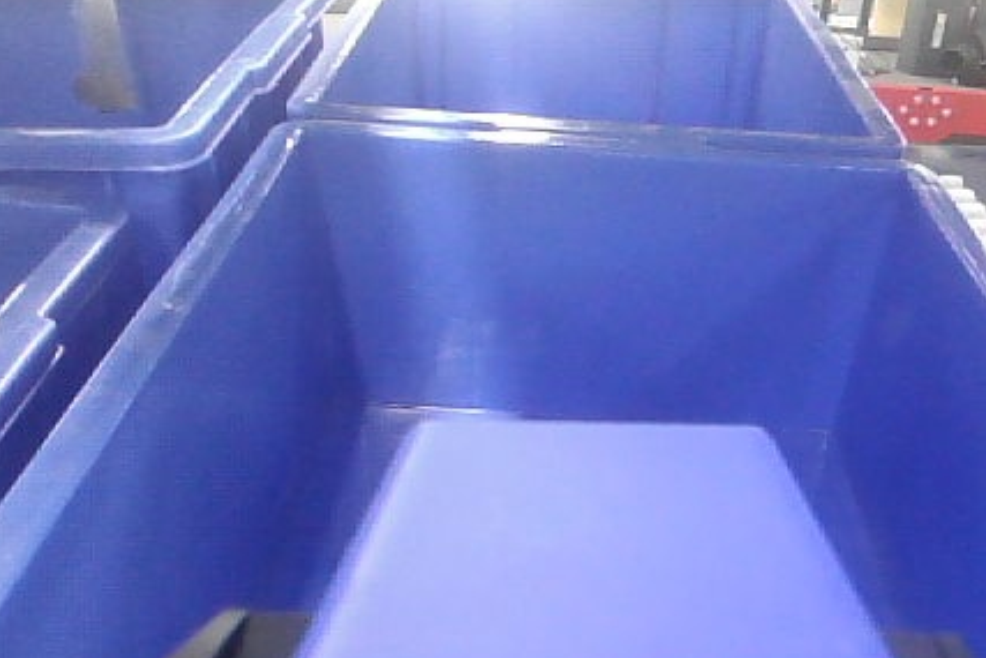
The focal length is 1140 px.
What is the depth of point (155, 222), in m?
0.504
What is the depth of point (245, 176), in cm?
52.4
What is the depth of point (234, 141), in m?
0.547
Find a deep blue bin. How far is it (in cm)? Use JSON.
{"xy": [559, 45], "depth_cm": 98.8}
